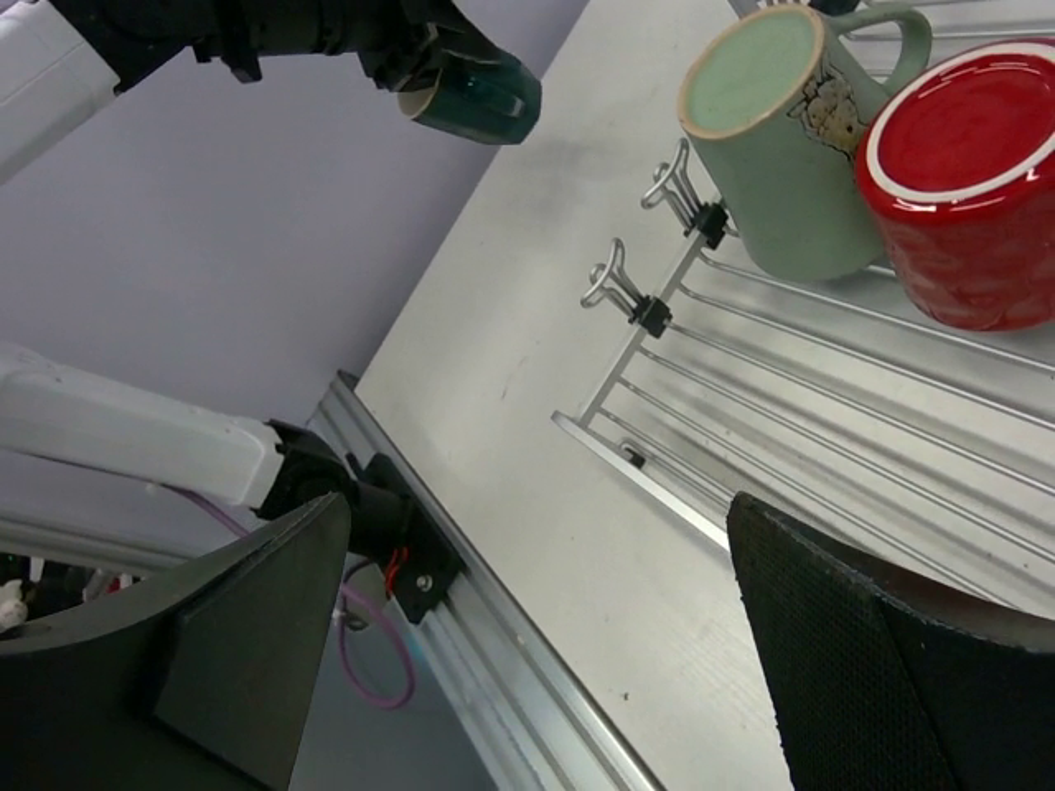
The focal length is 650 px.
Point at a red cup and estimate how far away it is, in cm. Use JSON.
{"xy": [965, 165], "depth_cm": 23.3}
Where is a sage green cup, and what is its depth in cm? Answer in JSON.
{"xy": [775, 139], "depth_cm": 28.5}
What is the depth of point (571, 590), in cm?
45.4
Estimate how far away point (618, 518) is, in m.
0.449
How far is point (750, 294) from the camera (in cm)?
44.0
